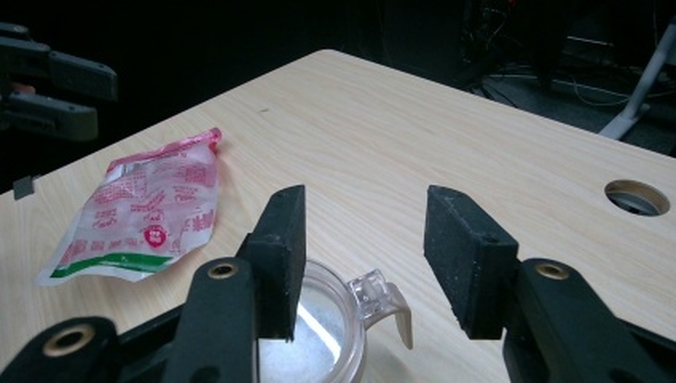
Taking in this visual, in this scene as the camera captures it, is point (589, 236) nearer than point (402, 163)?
Yes

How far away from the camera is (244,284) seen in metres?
0.064

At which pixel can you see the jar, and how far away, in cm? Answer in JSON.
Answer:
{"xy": [319, 335], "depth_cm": 18.1}

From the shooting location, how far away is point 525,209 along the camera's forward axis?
331 millimetres

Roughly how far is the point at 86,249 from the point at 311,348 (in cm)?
22.6

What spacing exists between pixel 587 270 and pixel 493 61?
5.590 ft

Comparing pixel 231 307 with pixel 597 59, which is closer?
pixel 231 307

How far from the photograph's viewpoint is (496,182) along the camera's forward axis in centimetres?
36.1

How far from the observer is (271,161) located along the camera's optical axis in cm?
42.9

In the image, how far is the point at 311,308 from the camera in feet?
0.625

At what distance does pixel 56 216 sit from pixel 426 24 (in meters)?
1.425

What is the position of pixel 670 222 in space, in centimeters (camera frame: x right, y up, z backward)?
(29.2, -2.8, -30.2)

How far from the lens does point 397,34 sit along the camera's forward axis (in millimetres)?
1489

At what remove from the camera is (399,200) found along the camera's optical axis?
14.09 inches

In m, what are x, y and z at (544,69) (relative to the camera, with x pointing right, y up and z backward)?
(0.880, 0.517, -1.462)

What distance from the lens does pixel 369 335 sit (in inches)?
10.20

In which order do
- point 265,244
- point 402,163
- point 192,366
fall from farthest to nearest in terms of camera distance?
point 402,163 → point 265,244 → point 192,366

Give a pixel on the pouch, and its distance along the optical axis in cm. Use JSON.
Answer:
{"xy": [147, 211], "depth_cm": 33.5}

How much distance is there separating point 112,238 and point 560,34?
1612mm
